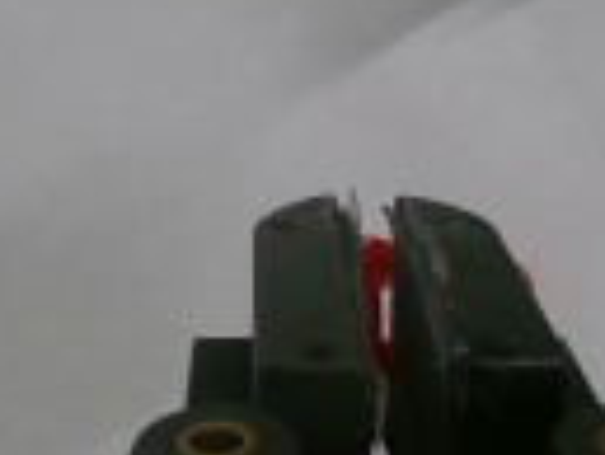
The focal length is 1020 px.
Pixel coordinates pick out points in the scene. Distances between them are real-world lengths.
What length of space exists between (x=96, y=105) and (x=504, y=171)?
6.2cm

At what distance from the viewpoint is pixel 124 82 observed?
0.148 m

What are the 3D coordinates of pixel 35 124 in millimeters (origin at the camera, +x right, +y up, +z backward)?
(-38, 15, -144)

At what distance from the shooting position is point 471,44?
0.161 meters

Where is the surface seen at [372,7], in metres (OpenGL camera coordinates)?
(0.011, 0.034, -0.160)

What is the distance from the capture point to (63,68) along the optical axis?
0.147 metres

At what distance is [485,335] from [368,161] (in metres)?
0.074

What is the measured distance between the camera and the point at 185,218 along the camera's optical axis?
0.144 meters

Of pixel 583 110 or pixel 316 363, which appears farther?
pixel 583 110

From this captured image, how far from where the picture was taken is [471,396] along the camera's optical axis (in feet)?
0.255

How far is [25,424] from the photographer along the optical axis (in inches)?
5.18

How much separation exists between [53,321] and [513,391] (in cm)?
7.7

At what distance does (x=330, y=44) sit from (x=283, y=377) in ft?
0.288

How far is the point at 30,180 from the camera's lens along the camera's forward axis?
14.1 centimetres

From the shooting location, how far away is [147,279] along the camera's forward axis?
0.461ft

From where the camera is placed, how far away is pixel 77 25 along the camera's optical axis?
14.9 centimetres

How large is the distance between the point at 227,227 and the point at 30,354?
3.2cm

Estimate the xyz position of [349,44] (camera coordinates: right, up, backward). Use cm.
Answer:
(0.7, 2.8, -15.7)

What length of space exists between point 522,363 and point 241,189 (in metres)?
0.075
